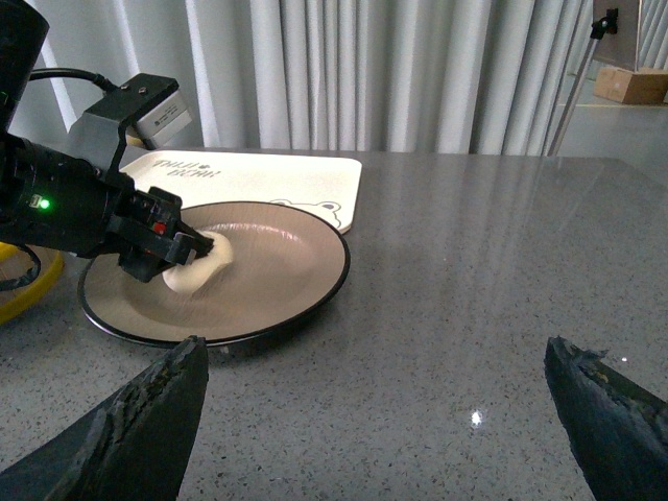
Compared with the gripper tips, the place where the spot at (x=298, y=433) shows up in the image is lower.
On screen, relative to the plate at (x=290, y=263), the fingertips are lower.
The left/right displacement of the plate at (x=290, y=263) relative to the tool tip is 5.1 centimetres left.
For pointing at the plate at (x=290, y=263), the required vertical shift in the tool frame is down.
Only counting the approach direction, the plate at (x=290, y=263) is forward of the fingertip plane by 26.5 centimetres.
